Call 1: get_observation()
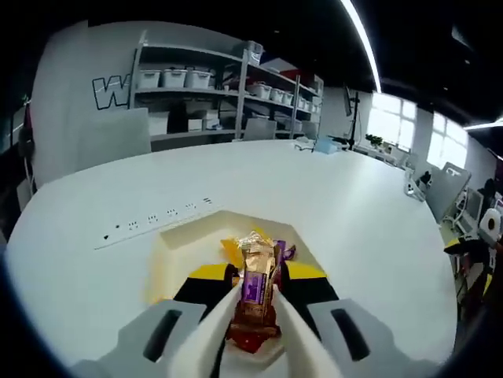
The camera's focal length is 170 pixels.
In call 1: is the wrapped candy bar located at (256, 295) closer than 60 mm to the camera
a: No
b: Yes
a
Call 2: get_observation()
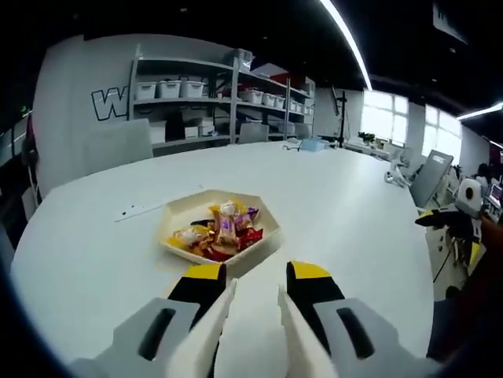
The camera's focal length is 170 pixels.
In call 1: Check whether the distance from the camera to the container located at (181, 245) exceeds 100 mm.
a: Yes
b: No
a
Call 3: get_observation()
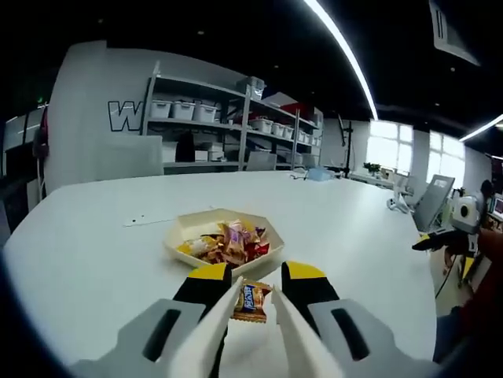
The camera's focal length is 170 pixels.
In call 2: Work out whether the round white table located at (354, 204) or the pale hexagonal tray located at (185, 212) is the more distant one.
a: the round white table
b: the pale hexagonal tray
a
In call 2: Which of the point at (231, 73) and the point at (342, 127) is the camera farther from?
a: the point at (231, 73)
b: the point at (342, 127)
a
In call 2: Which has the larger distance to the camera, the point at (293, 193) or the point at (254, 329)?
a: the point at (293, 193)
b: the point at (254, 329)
a
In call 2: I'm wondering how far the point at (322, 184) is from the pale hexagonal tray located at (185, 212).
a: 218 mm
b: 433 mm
b
